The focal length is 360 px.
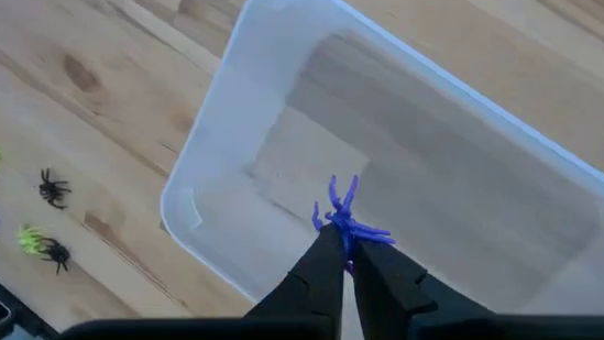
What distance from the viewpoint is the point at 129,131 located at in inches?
10.03

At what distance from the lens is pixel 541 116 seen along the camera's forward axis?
6.34 inches

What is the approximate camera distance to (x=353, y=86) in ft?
0.62

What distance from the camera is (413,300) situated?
6.1 cm

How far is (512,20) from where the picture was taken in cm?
15.7

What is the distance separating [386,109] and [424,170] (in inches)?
1.49

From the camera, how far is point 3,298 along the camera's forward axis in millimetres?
353

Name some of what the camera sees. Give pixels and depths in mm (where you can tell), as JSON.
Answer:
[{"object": "clear tray", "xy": [234, 105]}, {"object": "purple spider", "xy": [343, 221], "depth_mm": 108}]

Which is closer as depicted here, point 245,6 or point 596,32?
point 596,32

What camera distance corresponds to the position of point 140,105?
246 millimetres

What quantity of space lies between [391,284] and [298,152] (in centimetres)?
14.8

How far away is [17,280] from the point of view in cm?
35.1

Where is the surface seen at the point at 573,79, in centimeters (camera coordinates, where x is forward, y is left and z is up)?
(15.3, -12.2, 4.0)

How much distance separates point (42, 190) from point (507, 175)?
0.35 meters

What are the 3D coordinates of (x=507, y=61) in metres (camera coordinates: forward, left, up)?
(0.161, -0.096, 0.051)

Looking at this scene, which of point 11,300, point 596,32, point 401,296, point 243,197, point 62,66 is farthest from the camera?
point 11,300

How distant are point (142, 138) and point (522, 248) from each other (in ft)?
0.80

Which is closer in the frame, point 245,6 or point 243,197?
point 245,6
